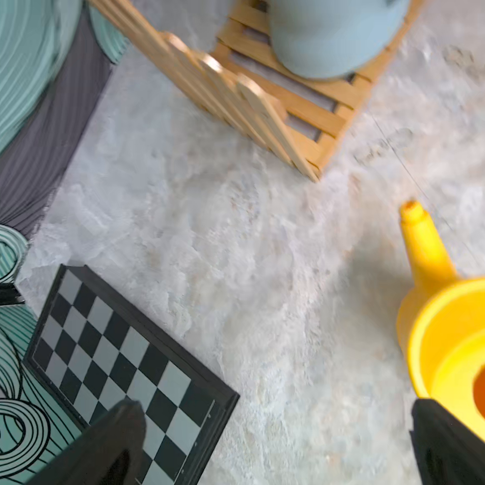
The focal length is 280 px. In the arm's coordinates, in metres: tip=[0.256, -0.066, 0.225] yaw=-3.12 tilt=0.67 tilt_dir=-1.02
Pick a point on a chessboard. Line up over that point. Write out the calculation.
Chessboard: at (101, 356)
Spot straight below the gripper: (353, 324)
Error right in the image ≈ -0.316 m
Error up in the image ≈ -0.048 m
Image right, in the arm's axes = (cos(yaw), sin(yaw)) = (cos(-3.12), sin(-3.12)) = (-1.000, -0.022)
Image up, in the arm's axes = (-sin(yaw), cos(yaw)) = (0.022, -1.000)
Move = error right × image right + error up × image up = -0.316 × (-1.000, -0.022) + (-0.048) × (0.022, -1.000) = (0.315, 0.055) m
New position = tip + move = (0.256, -0.066) + (0.315, 0.055) = (0.571, -0.011) m
Length of the move = √(0.315² + 0.055²) = 0.320 m
Lined up already (within 0.02 m)? 0.320 ≥ 0.02, so no
